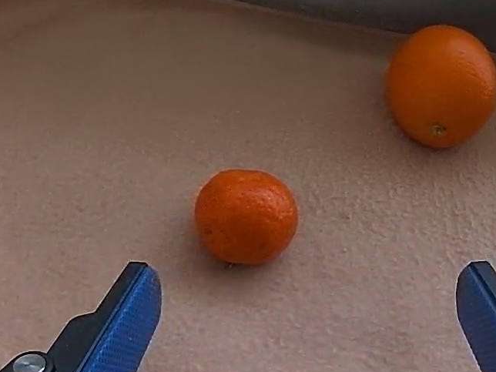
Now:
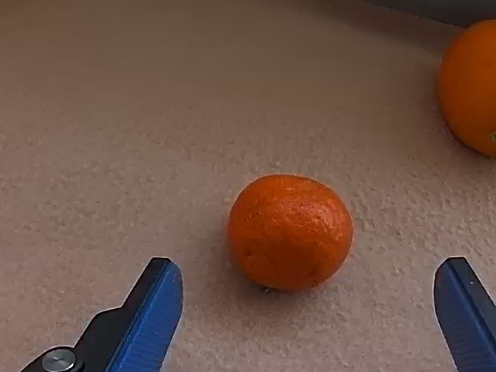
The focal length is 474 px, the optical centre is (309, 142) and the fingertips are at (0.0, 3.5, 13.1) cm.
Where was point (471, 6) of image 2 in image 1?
[419, 14]
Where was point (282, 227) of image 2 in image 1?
[233, 208]
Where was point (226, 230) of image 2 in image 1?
[194, 217]
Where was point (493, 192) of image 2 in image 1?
[439, 179]
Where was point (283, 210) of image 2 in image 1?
[234, 195]
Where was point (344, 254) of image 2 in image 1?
[292, 232]
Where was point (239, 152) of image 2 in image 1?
[207, 156]
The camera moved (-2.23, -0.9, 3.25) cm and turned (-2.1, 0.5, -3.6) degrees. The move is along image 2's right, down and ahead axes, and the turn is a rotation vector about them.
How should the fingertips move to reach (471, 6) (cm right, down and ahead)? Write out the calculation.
In image 1: (419, 14)
Lens distortion: too large to triangulate
Depth by eye ≈ 26.8 cm
Right of the camera ≈ 9.9 cm
Down from the camera ≈ -8.3 cm
Offset = (right, down, depth) - fingertips = (9.9, -8.3, 26.8) - (0.0, 3.5, 13.1) = (9.9, -11.8, 13.7) cm
Would the fingertips close on that exact spot? no
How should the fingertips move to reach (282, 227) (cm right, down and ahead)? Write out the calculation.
In image 1: (233, 208)
Lens distortion: small
With the camera's turn undone = (233, 208) rotated by (2.1, -0.5, 3.6) degrees = (226, 185)
Disparity in x = 226 - 282 = -56 px
Pixels from centre = 226 - 309 = -83 px
Depth = (focal length × move right - pixels from centre × move ahead) / disparity = (474 × (-2.23) - (-83) × 3.25) / (-56) = (-1057.02 - (-269.75)) / (-56) = -787.27 / (-56) = 14.1 cm
Right of the camera = (x - centre x) × depth / focal length = (282 - 309) × 14.1 / 474 = -0.8 cm
Down from the camera = (y - centre y) × depth / focal length = (227 - 142) × 14.1 / 474 = 2.5 cm
Offset = (right, down, depth) - fingertips = (-0.8, 2.5, 14.1) - (0.0, 3.5, 13.1) = (-0.8, -1.0, 1.0) cm
Would the fingertips close on that exact spot? maybe
